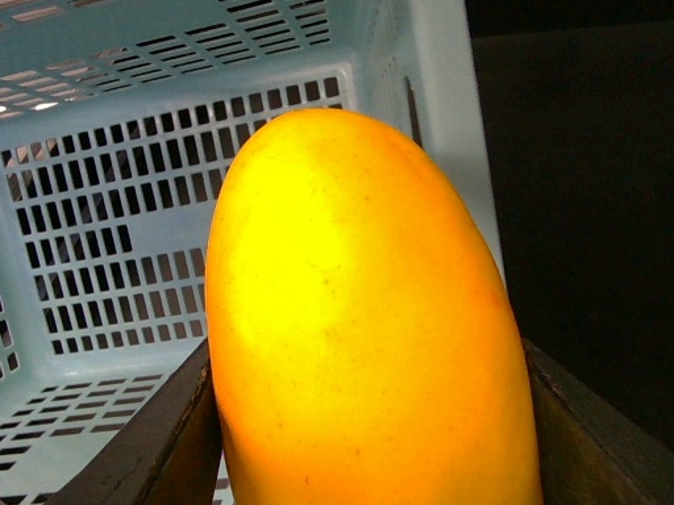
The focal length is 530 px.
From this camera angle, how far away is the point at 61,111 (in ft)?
1.168

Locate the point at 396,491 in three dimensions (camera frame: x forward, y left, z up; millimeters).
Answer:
(69, -8, -31)

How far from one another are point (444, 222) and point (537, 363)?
0.089 ft

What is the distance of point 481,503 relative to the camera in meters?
0.072

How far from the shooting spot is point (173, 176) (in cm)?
37.0

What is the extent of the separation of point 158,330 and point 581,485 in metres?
0.367

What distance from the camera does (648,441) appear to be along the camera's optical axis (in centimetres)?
7.1

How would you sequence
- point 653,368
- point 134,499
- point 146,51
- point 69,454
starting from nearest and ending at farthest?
1. point 134,499
2. point 146,51
3. point 69,454
4. point 653,368

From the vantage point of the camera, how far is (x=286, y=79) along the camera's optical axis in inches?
13.27

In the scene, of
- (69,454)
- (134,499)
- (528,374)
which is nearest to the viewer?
(134,499)

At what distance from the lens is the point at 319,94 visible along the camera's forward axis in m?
0.345

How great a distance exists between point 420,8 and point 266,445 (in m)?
0.137

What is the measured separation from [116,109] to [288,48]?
5.26 inches

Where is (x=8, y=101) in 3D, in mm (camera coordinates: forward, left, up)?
(318, 208, 96)

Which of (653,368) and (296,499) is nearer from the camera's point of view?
(296,499)

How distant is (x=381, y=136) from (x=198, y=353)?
0.150 ft

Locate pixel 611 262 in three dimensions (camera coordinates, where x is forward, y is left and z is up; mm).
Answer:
(450, -231, -8)

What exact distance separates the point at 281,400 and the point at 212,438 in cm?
1.6

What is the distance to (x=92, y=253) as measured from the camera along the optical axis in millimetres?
393

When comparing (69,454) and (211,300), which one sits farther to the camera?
(69,454)

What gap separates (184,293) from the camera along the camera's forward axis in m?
0.391

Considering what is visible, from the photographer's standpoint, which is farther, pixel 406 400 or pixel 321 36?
pixel 321 36

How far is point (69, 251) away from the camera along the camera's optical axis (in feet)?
1.276
